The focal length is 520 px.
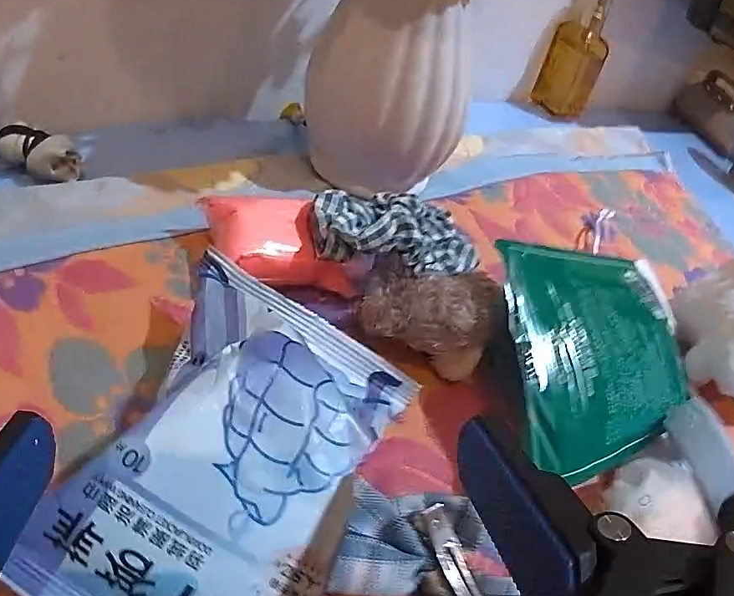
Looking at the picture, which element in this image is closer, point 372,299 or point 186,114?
point 372,299

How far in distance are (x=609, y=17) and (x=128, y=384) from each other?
21.69 inches

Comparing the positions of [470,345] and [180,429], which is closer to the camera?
[180,429]

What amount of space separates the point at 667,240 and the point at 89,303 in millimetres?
396

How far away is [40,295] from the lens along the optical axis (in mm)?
177

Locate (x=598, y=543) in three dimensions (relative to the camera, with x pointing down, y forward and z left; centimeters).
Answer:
(4.0, 7.2, -4.0)

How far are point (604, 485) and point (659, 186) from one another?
1.067ft

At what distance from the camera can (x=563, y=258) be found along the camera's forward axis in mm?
219

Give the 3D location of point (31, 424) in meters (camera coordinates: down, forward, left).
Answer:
(0.027, 0.085, 0.065)

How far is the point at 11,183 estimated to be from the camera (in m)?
0.22

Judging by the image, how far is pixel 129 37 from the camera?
24.5 cm

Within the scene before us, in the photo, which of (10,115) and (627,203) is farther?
(627,203)

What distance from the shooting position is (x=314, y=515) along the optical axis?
126 mm

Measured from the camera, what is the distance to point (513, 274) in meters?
0.19

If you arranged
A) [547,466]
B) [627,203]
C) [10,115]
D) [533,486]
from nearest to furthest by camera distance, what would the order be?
1. [533,486]
2. [547,466]
3. [10,115]
4. [627,203]

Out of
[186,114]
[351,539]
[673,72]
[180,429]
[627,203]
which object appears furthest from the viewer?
[673,72]

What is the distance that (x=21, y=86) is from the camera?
22.7cm

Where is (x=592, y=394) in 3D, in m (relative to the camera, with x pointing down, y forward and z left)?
(0.037, 0.186, -0.090)

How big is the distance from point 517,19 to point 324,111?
0.833 feet

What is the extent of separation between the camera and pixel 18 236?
0.633 feet

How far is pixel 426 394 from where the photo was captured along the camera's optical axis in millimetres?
208

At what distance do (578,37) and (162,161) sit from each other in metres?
0.39

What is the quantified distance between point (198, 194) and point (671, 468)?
0.835 feet
